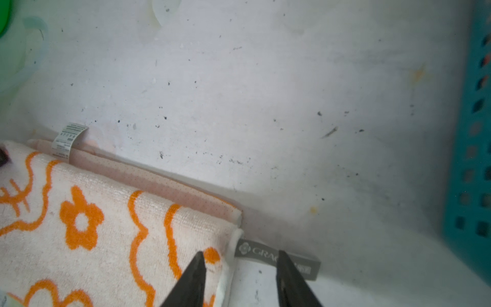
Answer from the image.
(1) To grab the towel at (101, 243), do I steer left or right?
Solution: left
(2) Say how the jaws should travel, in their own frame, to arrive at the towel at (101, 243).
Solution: left: 0.110 m; down: 0.028 m; forward: 0.035 m
